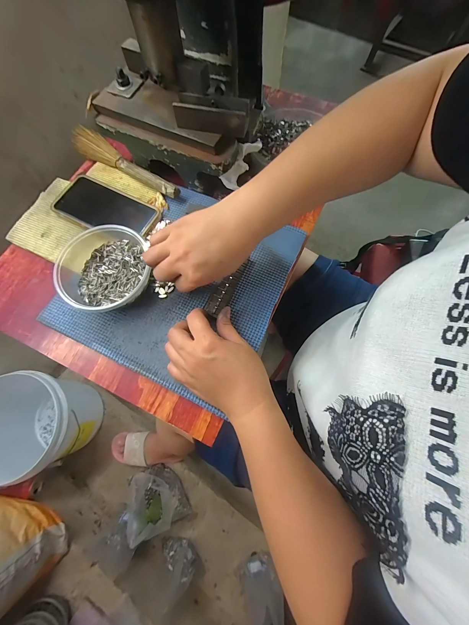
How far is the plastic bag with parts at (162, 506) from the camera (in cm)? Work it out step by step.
Edges: (169, 468), (131, 548)
Actual span parallel to the image plane ≈ 25.9 cm
Span in the image = √((169 - 131)² + (548 - 468)²) = 89 px
Focal length ≈ 250 px
Distance from the camera = focal length × actual span / span in the image = 250 × 25.9 / 89 = 72.8 cm
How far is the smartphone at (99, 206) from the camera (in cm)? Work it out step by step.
Edges: (64, 191), (149, 231)
Actual span parallel to the image plane ≈ 13.8 cm
Span in the image = √((149 - 64)² + (231 - 191)²) = 94 px
Distance from the camera = focal length × actual span / span in the image = 250 × 13.8 / 94 = 36.7 cm
